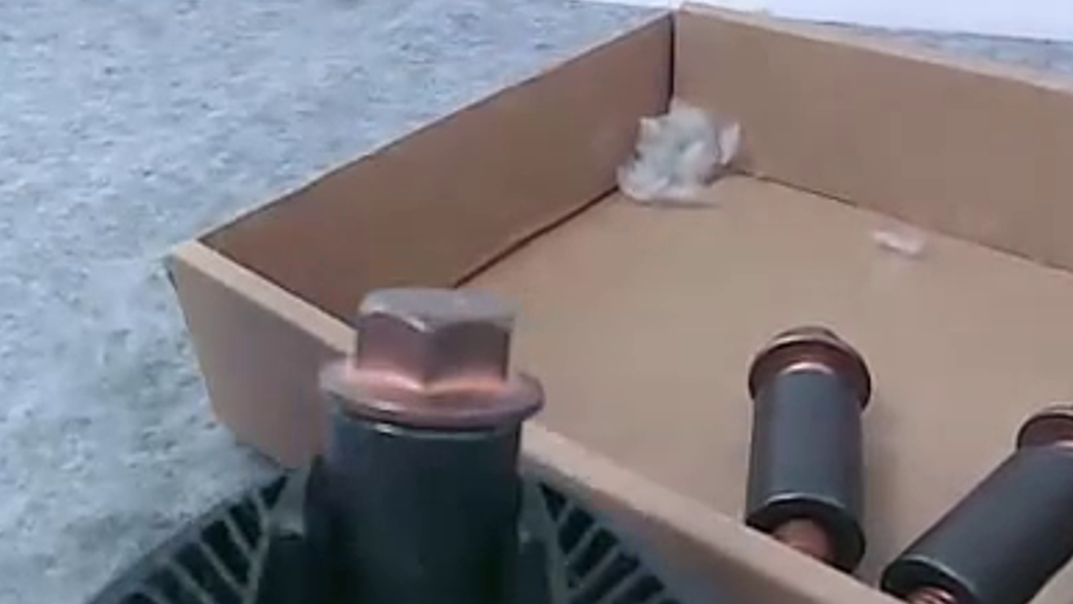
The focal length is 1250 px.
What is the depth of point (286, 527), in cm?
11.1
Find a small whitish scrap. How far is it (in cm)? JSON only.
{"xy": [688, 148], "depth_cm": 30.9}
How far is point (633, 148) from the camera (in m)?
0.31
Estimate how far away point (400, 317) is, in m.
0.11
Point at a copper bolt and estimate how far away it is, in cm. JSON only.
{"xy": [431, 367], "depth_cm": 11.2}
